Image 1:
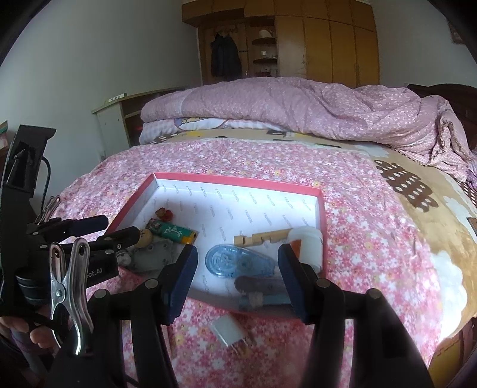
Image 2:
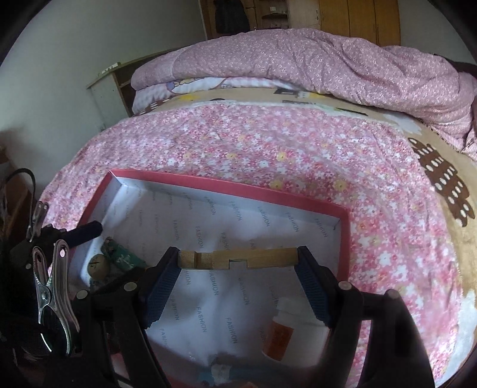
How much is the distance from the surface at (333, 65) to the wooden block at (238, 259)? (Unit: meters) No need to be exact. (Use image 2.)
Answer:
~0.58 m
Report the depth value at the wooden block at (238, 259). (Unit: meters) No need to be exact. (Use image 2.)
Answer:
~0.10 m
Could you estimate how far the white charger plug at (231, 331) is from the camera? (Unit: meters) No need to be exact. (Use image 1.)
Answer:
~0.13 m
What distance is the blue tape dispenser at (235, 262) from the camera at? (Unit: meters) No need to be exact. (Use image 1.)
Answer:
~0.19 m
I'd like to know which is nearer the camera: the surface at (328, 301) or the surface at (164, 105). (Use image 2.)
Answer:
the surface at (328, 301)
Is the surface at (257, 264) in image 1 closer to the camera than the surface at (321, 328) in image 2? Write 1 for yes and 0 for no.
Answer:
0
